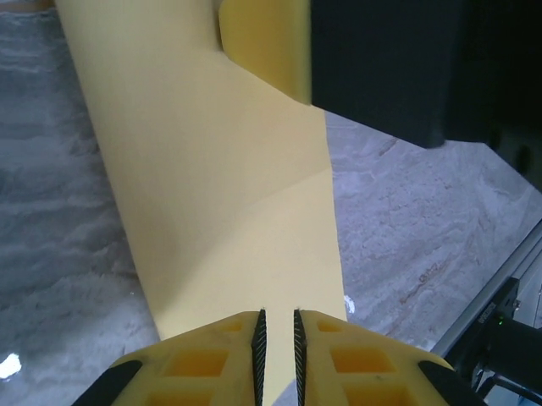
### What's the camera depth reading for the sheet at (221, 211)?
118 mm.

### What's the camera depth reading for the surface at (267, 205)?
131 mm.

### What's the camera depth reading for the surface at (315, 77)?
80 mm.

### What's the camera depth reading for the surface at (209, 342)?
70 mm.

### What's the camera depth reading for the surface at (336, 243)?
166 mm.

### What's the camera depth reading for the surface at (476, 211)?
294 mm.

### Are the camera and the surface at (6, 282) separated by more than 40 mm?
Yes.

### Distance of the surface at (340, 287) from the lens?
176 mm.

